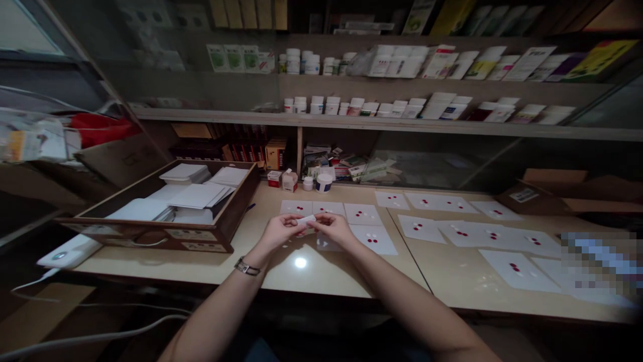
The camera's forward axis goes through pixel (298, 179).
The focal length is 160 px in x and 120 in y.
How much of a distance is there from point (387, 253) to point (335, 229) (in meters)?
0.18

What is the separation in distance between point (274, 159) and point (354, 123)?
1.153ft

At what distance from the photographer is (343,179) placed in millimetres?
641

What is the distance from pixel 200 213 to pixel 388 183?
65.0 centimetres

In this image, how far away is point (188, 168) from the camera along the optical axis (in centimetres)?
54.4

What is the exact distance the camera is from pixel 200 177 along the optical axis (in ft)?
1.81

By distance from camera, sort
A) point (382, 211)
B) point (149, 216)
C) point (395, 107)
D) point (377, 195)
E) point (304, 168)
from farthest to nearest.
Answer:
1. point (304, 168)
2. point (377, 195)
3. point (382, 211)
4. point (395, 107)
5. point (149, 216)

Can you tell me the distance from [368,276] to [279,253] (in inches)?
7.45

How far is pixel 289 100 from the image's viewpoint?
44.5 centimetres

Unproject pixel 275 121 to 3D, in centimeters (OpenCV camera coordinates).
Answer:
(-6.5, -21.4, 44.2)

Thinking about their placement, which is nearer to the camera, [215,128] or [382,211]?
[382,211]

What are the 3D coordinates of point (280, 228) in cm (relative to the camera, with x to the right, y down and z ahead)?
(-4.0, 13.9, 33.7)

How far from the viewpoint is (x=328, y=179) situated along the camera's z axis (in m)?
0.53

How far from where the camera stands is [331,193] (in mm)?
582

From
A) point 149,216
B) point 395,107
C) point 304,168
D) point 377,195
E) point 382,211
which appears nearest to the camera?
point 149,216

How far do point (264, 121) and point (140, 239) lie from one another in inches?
18.21

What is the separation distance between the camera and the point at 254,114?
17.14 inches

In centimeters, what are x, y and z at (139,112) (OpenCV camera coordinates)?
(-45.5, -25.4, 45.2)

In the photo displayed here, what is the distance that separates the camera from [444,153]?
932 mm

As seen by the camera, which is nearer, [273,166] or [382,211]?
[382,211]

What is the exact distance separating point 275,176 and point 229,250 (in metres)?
0.31

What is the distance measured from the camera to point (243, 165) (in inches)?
22.51

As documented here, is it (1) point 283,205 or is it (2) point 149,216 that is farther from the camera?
(1) point 283,205
